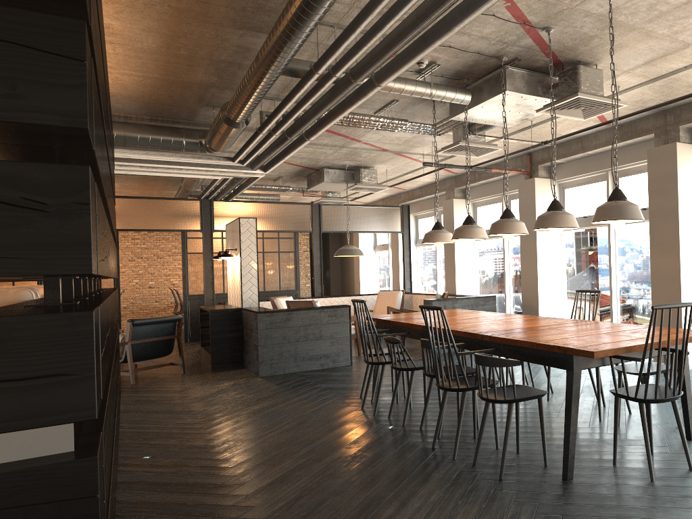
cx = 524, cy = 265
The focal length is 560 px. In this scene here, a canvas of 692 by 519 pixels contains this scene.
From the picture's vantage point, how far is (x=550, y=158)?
28.5 ft

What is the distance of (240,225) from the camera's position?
8009 mm

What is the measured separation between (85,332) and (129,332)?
258 inches

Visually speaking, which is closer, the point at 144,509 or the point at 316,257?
the point at 144,509

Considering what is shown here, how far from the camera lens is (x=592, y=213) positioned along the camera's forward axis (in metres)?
8.61

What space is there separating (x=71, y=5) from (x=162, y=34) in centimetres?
311

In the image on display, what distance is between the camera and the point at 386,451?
3980 millimetres

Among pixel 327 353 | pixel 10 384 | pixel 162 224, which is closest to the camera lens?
pixel 10 384

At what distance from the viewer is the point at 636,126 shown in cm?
721

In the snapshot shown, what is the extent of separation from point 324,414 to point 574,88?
370cm

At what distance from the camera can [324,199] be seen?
441 inches

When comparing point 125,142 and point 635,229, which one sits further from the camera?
point 635,229

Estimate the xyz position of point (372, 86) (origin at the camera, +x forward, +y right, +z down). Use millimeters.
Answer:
(4367, -1187, -1390)

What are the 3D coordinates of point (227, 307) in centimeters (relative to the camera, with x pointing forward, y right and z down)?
(830, -438, 62)

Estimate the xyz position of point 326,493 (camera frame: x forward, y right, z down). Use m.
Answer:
(3.26, -1.14, 1.32)

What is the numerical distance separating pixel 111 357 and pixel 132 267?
492 inches

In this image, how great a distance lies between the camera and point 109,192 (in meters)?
3.47

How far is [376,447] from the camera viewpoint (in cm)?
408

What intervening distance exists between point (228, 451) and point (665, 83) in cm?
509

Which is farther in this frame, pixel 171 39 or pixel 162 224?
pixel 162 224

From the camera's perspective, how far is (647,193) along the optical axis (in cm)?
770

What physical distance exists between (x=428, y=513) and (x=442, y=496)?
0.74ft

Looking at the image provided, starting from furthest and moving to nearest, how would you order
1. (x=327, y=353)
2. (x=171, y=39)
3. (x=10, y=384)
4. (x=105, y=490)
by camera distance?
(x=327, y=353), (x=171, y=39), (x=105, y=490), (x=10, y=384)
